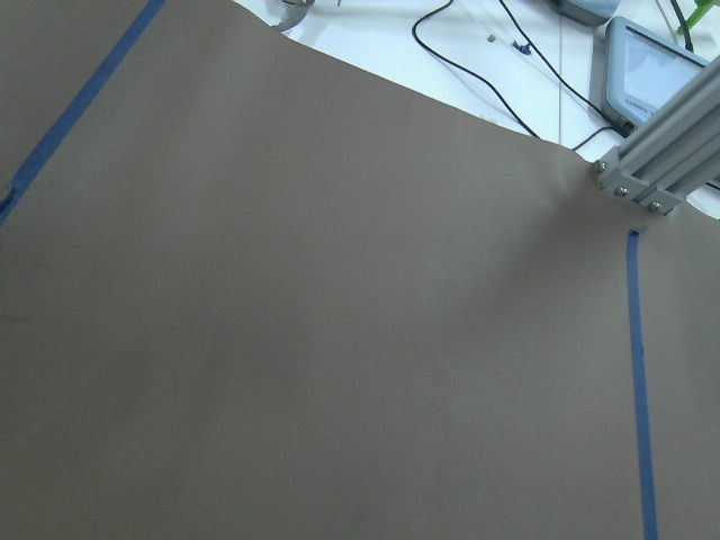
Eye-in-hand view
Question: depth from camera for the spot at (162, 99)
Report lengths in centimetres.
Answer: 33.8 centimetres

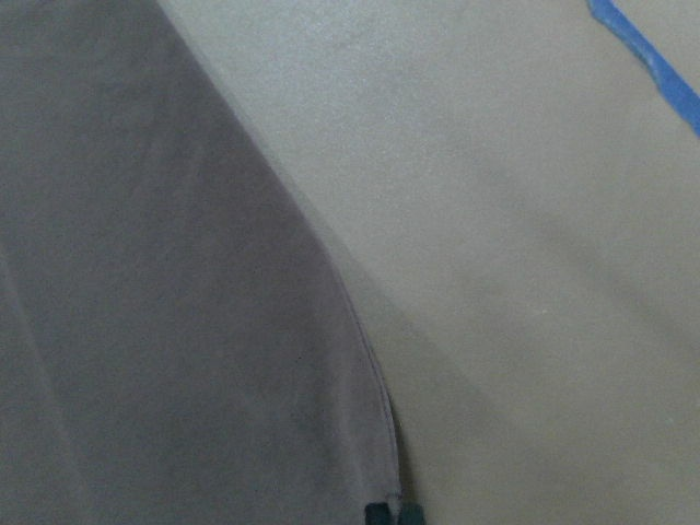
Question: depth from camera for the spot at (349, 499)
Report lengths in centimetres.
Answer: 18.2 centimetres

